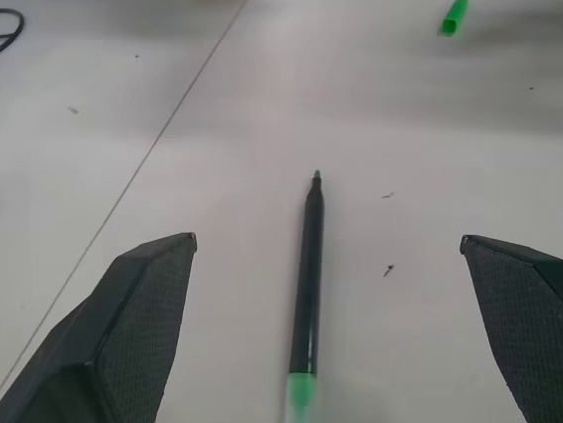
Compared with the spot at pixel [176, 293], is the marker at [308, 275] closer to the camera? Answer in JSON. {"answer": false}
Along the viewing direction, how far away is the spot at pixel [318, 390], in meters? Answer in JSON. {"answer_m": 0.147}
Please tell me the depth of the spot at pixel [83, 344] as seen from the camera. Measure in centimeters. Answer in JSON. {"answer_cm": 6.0}
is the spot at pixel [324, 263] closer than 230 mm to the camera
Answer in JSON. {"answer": true}
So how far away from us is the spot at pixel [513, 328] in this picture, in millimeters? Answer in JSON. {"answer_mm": 78}
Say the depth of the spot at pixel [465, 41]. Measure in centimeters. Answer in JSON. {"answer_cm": 25.6}
